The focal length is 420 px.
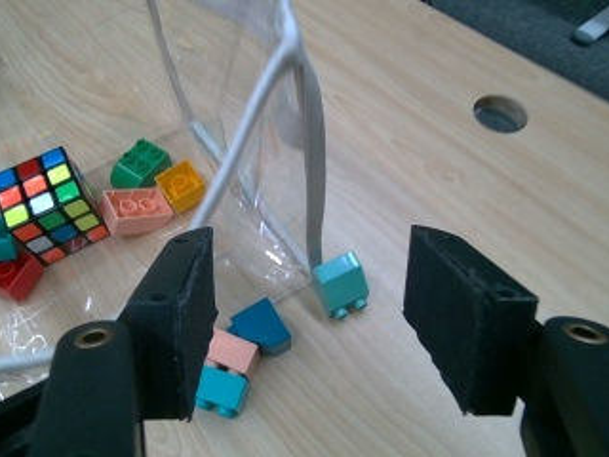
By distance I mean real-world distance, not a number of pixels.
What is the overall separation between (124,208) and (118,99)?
0.150 metres

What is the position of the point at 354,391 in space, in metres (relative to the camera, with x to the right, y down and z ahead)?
(0.033, 0.109, 0.279)

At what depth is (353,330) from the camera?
11.80 inches

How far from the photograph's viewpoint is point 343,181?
0.362 m

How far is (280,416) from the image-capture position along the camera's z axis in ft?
0.886

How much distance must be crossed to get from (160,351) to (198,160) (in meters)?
0.318

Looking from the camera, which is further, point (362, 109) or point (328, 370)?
point (362, 109)

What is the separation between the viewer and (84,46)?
0.443m

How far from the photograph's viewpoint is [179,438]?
0.260 meters

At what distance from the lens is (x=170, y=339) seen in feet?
0.229

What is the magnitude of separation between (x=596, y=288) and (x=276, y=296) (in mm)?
237

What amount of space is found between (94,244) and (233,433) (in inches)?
7.21

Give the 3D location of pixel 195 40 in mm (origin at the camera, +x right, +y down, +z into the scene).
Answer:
(-122, -208, 450)

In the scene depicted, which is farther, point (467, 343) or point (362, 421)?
point (362, 421)

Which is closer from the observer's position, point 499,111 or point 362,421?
point 362,421

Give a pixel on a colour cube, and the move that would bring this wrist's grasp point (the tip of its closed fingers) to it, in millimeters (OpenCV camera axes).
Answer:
(48,202), offset (-180, -25, 164)

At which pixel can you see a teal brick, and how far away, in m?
[341, 284], 0.288 m

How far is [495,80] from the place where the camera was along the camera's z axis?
0.427 meters

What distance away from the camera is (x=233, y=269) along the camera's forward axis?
0.319 meters
